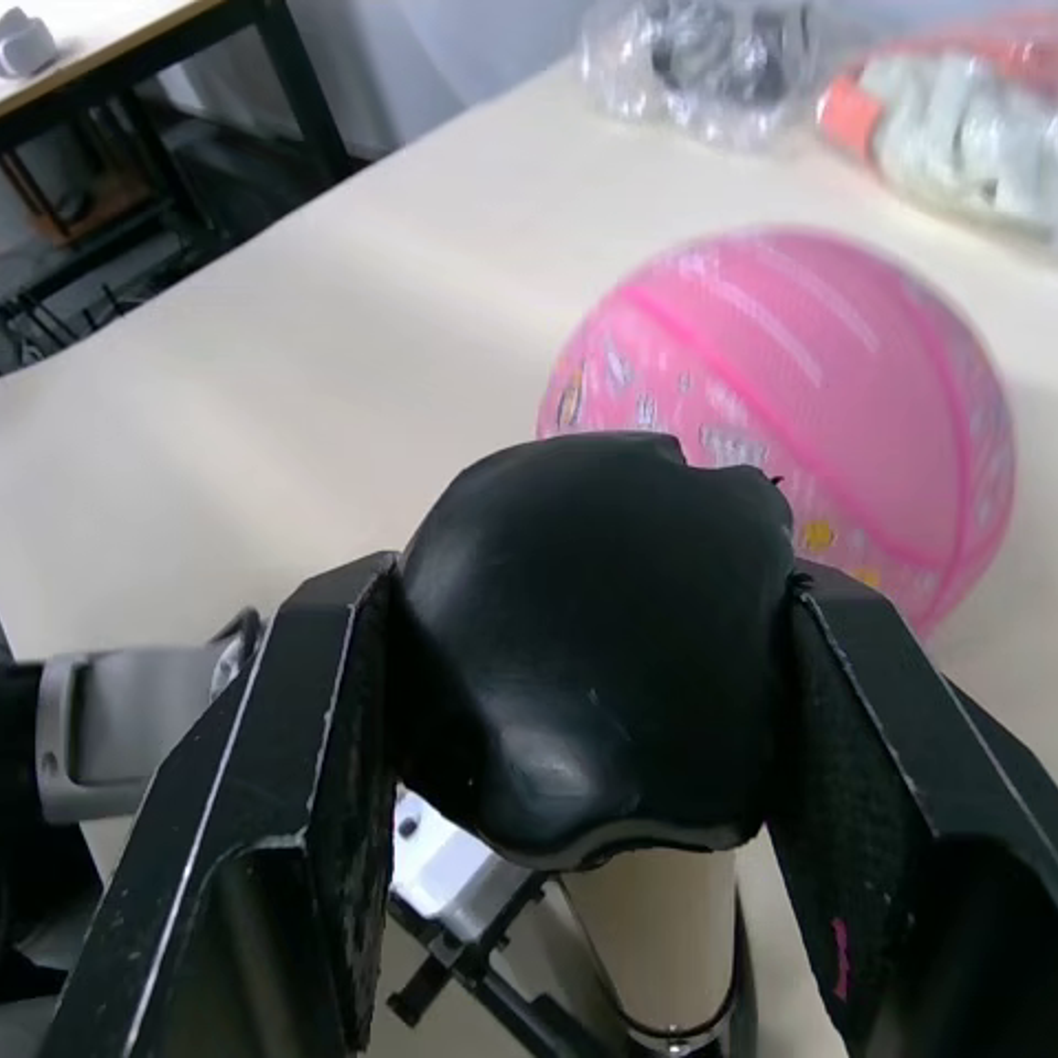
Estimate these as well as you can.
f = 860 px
**From this photo, how wide is the black handle? Measure in millimeters. A rough figure will do.**
approximately 37 millimeters

**Depth-wise, which is further back, the black handle or the ball?**
the ball

